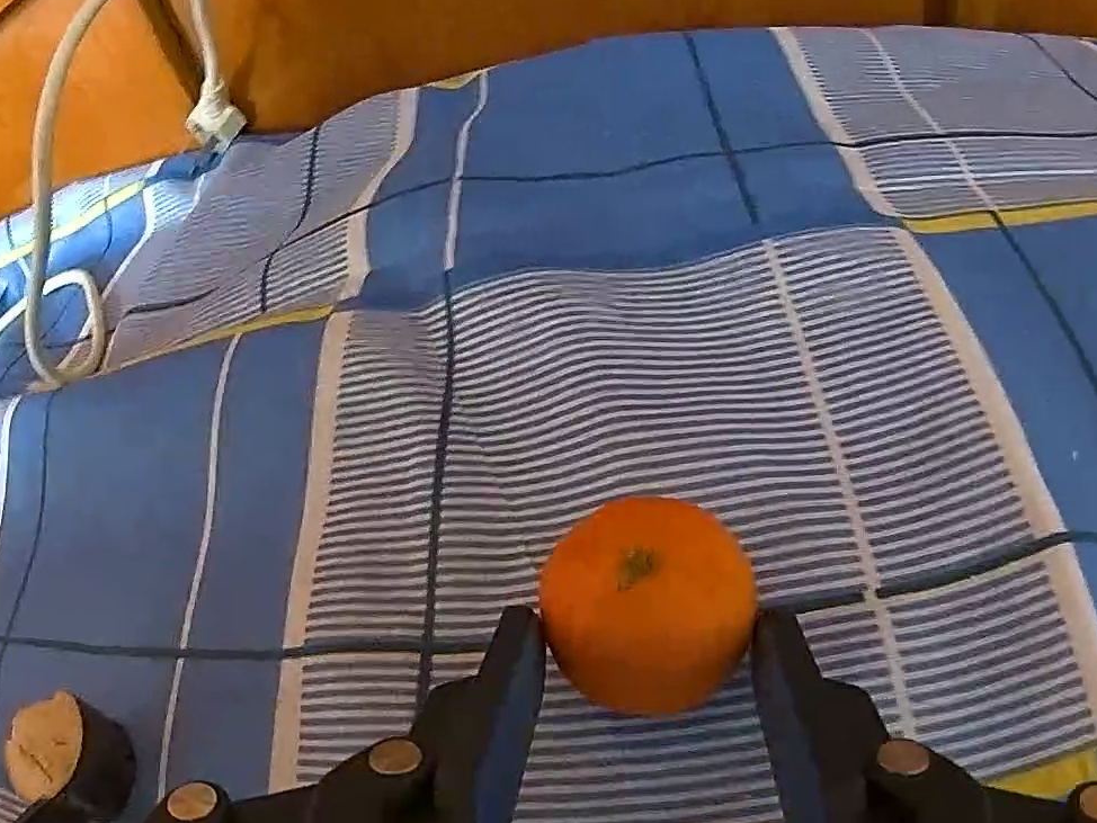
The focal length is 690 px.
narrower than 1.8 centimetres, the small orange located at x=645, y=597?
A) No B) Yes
A)
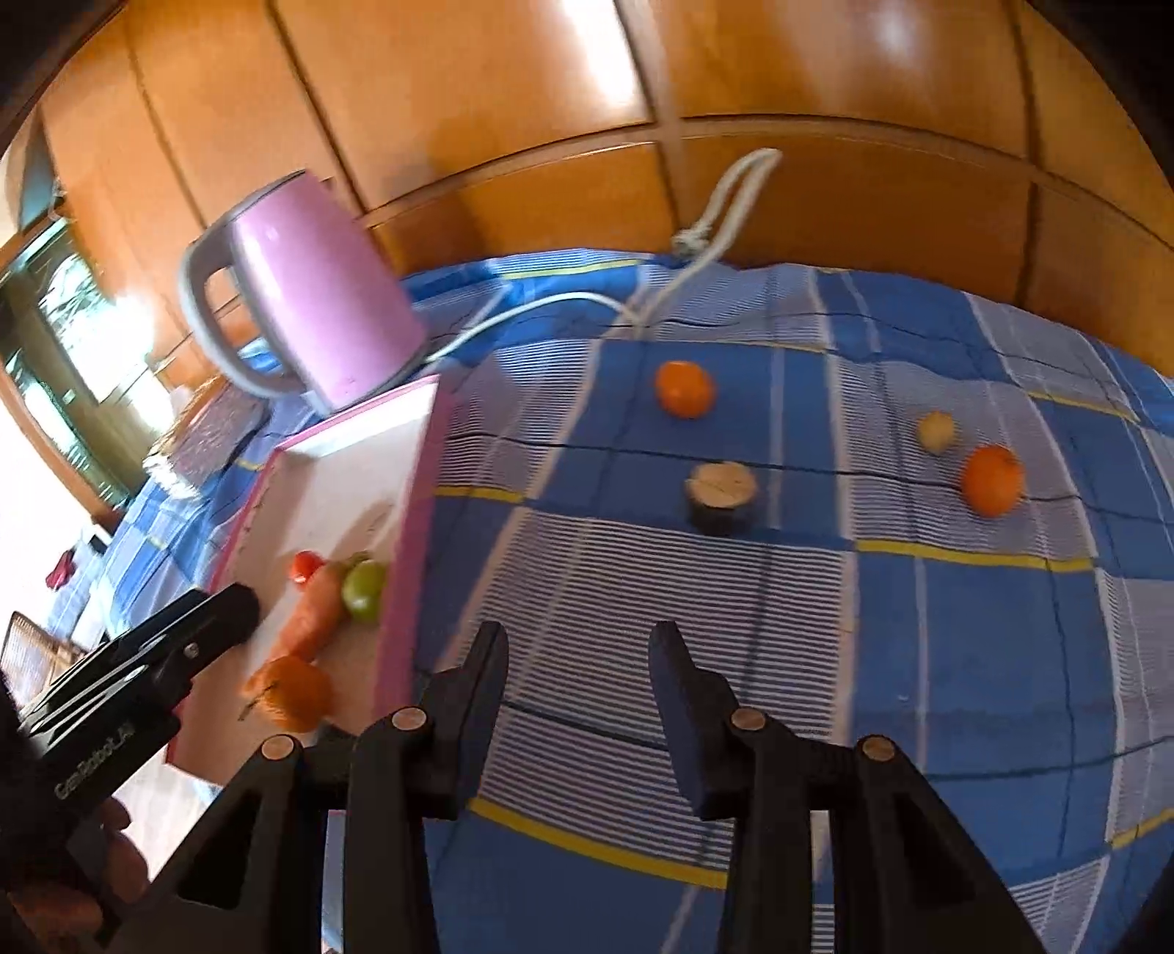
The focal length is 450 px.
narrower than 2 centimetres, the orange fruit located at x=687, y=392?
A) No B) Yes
A)
